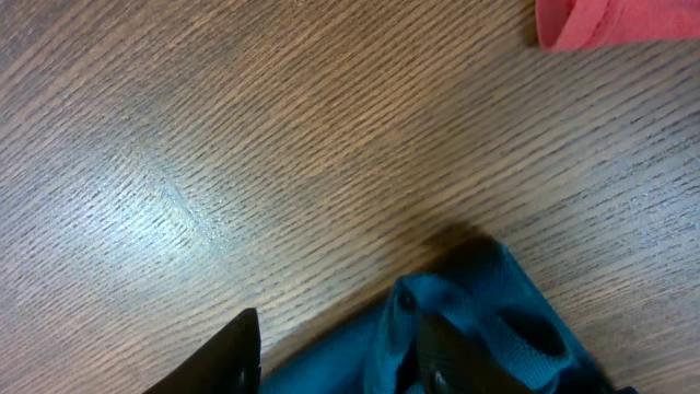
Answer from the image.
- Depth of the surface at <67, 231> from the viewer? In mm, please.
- around 146 mm
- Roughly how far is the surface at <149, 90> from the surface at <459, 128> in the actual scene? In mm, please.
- around 110 mm
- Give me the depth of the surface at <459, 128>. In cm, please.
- around 11.9 cm
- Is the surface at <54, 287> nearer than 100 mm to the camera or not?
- no
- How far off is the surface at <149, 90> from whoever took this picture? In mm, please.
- around 126 mm
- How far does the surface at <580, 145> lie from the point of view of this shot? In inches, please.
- around 4.6 in
